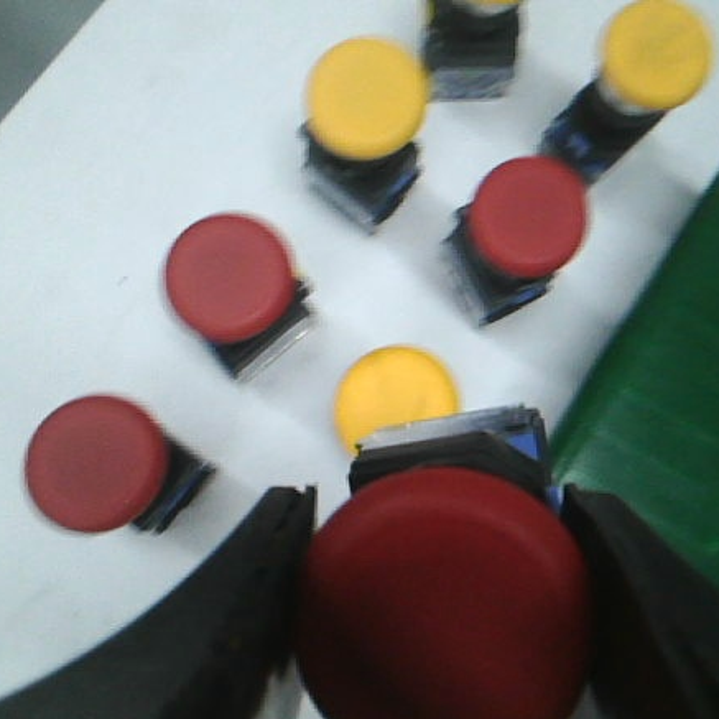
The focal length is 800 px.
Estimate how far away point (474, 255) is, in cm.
28.3
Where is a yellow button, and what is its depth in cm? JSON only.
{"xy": [367, 86], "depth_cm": 25.4}
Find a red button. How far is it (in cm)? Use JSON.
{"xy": [97, 453], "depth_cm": 22.8}
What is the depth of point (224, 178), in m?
0.32
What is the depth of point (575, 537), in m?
0.12
